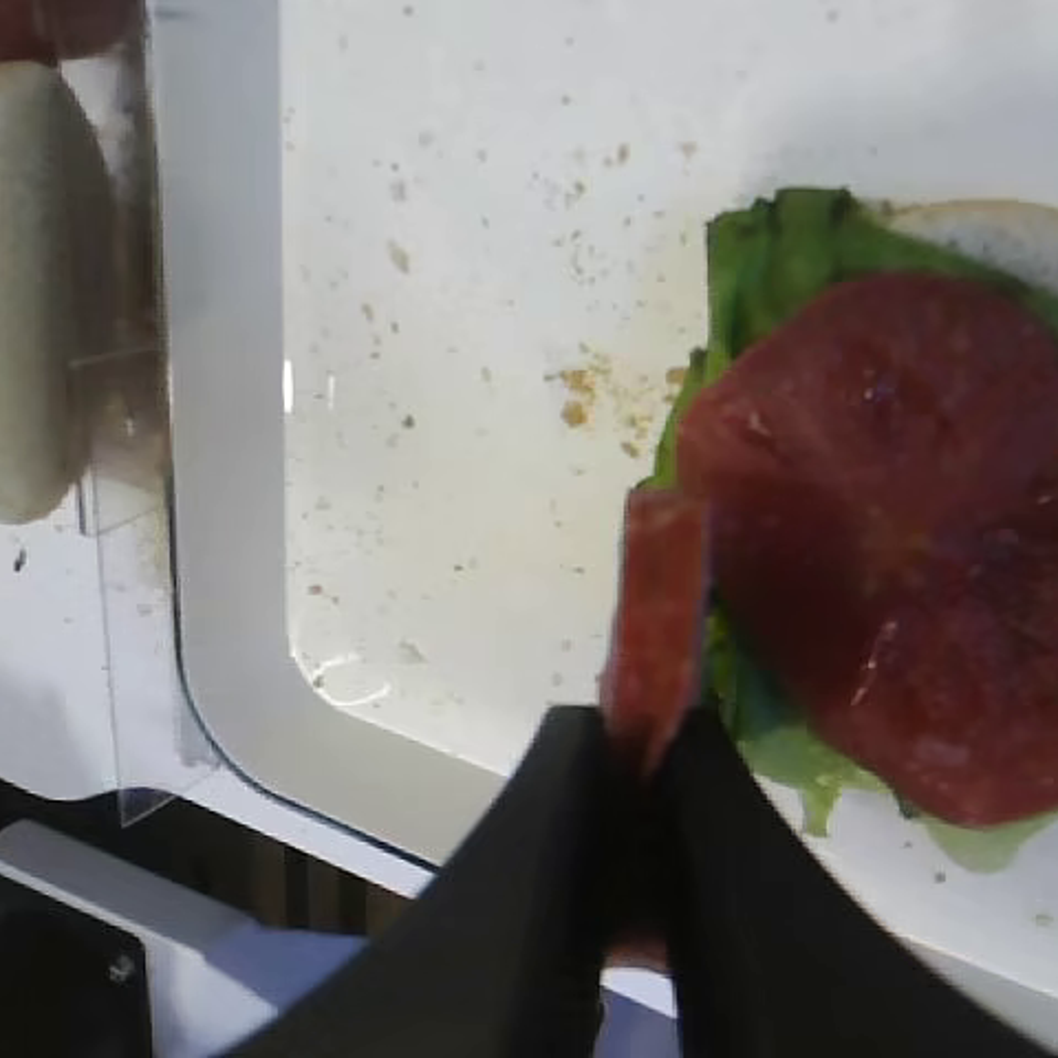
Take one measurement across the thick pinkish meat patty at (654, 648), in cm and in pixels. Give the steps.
True size ≈ 2.8 cm
Opposite edges: (638, 767), (677, 492)
Size in the image = sqrt((677 - 638)^2 + (767 - 492)^2) = 278 px
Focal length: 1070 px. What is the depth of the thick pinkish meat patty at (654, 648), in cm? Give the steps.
Distance = focal length * true size / size in the image = 1070 * 2.8 / 278 = 10.8 cm
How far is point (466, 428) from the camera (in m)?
0.222
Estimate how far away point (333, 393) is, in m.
0.234
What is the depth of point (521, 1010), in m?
0.066
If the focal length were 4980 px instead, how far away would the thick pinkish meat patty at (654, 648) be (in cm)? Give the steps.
Distance = focal length * true size / size in the image = 4980 * 2.8 / 278 = 50.2 cm
